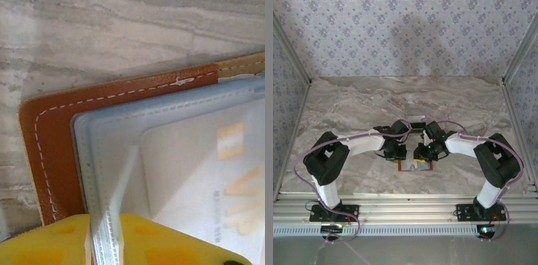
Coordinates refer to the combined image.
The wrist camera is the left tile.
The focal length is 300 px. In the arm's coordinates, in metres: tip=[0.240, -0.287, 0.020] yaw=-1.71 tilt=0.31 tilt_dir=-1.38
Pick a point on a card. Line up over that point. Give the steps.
Card: at (206, 177)
Where the gripper would land: (104, 231)
Error right in the image: about 0.031 m
Error up in the image: about 0.015 m
Image right, in the arm's axes = (cos(yaw), sin(yaw)) = (cos(-1.71), sin(-1.71)) = (-0.139, -0.990)
Image up, in the arm's axes = (-sin(yaw), cos(yaw)) = (0.990, -0.139)
Move = error right * image right + error up * image up = 0.031 * (-0.139, -0.990) + 0.015 * (0.990, -0.139) = (0.011, -0.033) m
Goal = tip + move = (0.240, -0.287) + (0.011, -0.033) = (0.251, -0.320) m
Length of the move = sqrt(0.011^2 + (-0.033)^2) = 0.035 m
Already lined up (within 0.02 m)? 0.035 >= 0.02, so no
